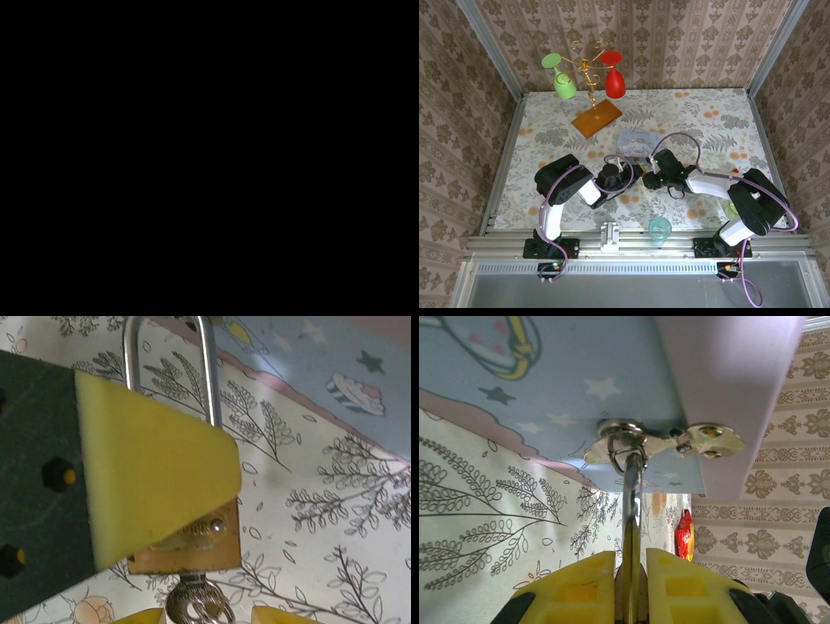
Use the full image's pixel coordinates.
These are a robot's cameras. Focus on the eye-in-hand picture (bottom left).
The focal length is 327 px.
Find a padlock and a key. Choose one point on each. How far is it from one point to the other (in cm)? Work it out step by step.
Padlock: pixel (201, 544), depth ≈ 8.2 cm
Key: pixel (197, 603), depth ≈ 8.7 cm
Offset in the image plane ≈ 1.7 cm
Depth offset = 8.7 - 8.2 = 0.5 cm
Distance = √(offset in the image plane² + depth offset²) = √(1.7² + 0.5²) = 1.8 cm
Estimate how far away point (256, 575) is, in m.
0.115
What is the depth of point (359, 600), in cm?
10.4
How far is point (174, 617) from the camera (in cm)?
8.7
